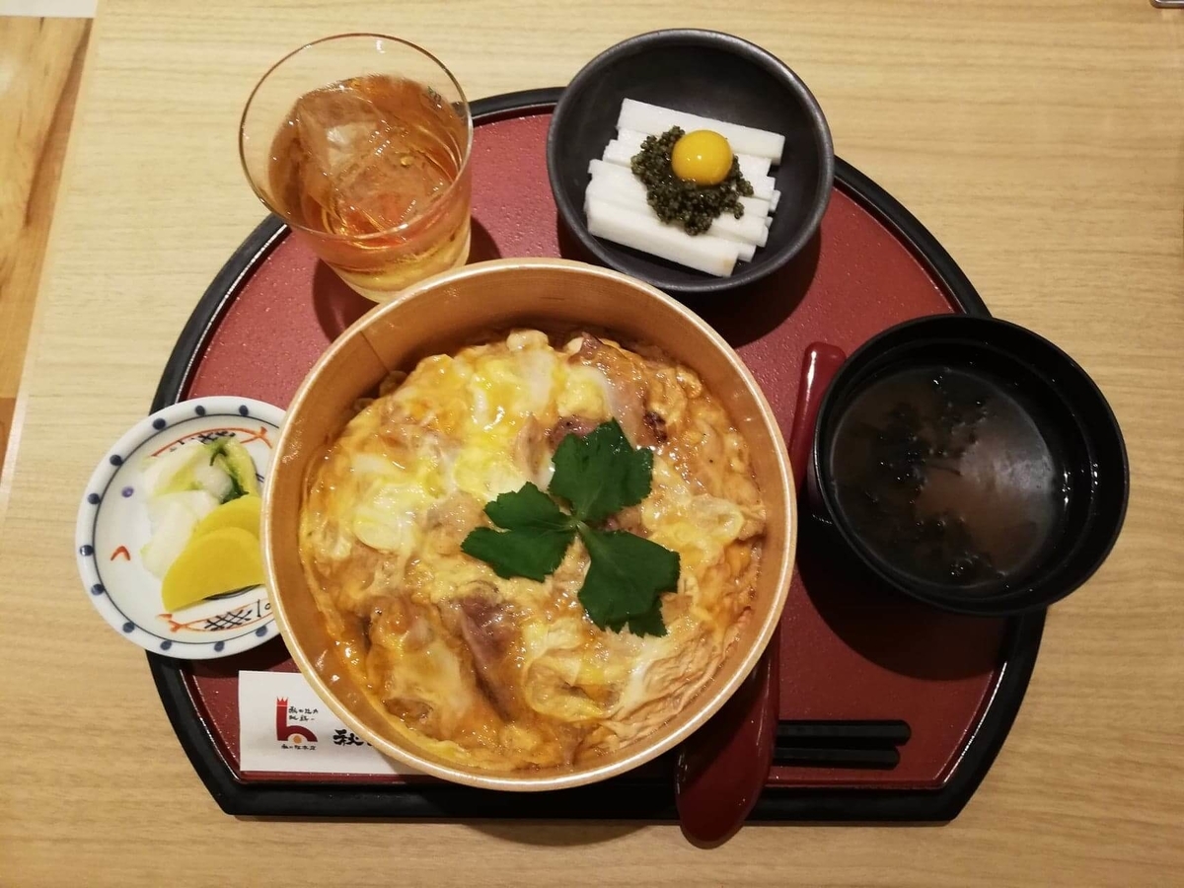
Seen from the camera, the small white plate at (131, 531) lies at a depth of 0.335 metres.
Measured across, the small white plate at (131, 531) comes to 0.091 metres.
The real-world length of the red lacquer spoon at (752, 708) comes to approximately 0.175 metres.
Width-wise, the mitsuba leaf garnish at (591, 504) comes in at 0.061 metres.
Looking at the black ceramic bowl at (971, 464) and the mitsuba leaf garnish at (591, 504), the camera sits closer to the mitsuba leaf garnish.
